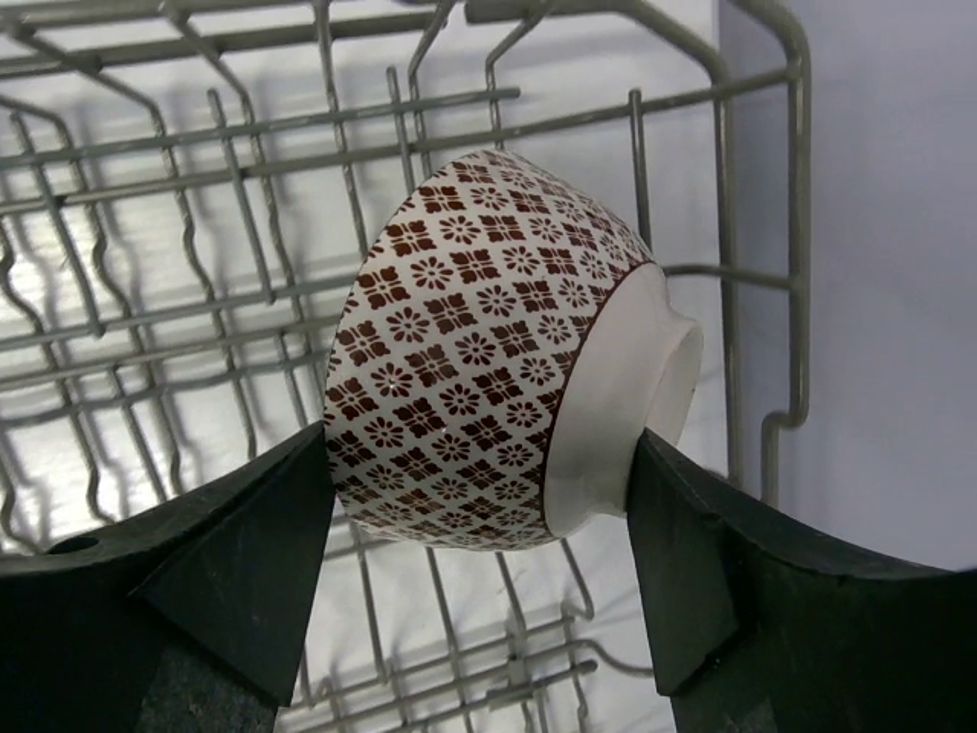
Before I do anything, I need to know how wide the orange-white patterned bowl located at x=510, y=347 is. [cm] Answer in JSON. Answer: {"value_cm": 7.1}
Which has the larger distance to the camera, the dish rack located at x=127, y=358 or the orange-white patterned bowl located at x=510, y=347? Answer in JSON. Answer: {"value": "dish rack"}
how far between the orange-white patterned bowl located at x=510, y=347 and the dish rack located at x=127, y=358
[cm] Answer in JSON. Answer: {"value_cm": 16.6}
